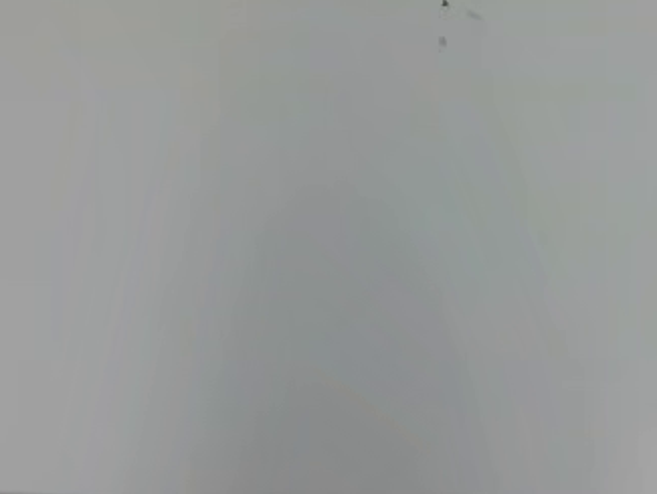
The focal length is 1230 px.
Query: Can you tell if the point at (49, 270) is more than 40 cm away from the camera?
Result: yes
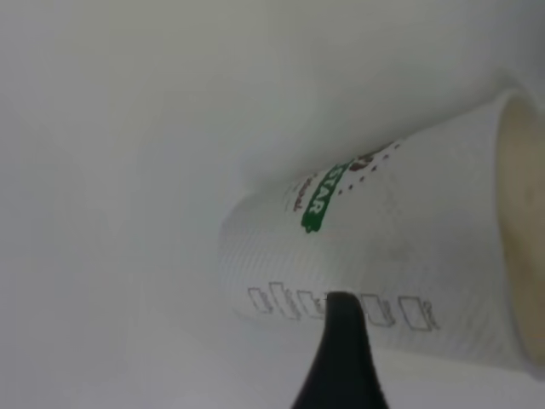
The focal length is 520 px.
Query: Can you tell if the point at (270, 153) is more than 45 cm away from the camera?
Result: no
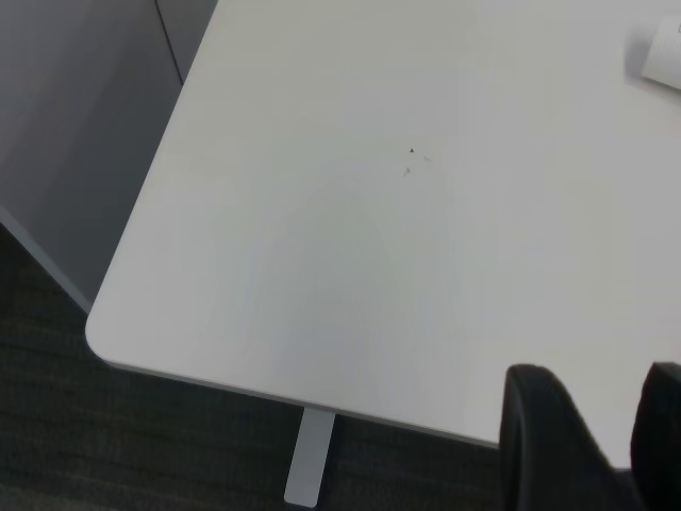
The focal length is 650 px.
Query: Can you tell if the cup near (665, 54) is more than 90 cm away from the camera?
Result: no
